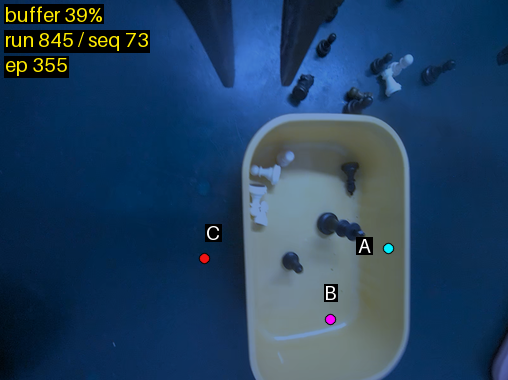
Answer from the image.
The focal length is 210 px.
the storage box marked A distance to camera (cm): 22.2
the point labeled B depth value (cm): 26.7
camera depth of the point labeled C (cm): 24.7
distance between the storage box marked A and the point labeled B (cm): 11.6
